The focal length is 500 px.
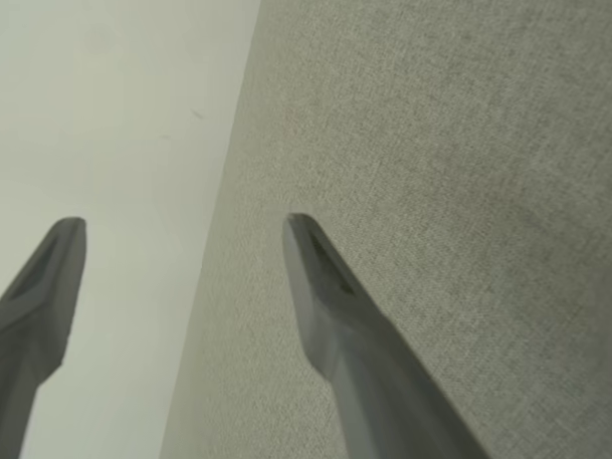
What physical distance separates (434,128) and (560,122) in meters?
0.05

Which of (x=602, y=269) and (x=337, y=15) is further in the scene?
(x=337, y=15)

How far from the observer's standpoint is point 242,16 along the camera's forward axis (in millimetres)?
550

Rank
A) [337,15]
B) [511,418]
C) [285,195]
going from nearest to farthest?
1. [511,418]
2. [337,15]
3. [285,195]

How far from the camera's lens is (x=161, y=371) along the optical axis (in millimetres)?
819

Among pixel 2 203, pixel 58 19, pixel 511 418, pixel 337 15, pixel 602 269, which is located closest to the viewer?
pixel 602 269

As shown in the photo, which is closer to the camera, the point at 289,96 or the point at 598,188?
the point at 598,188

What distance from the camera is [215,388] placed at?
39.1cm

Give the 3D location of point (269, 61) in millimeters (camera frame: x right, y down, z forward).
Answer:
(-25, -116, 338)

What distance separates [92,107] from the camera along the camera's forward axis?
552mm

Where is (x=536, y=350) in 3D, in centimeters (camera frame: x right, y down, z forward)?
(6.2, 3.3, 14.9)

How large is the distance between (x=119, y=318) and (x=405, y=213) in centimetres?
64.7

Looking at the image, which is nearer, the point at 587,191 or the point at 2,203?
the point at 587,191

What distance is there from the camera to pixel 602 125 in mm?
134

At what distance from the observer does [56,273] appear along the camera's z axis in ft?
0.28

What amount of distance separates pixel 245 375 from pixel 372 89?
8.01 inches

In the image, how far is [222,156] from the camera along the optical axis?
634mm

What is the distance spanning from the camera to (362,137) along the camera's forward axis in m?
0.22

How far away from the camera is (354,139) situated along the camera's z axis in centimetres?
22.7

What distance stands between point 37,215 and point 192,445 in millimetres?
369

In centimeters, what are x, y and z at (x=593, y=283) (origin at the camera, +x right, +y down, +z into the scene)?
(7.0, 1.3, 13.6)

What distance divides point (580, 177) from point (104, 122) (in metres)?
0.54

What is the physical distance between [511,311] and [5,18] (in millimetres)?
556
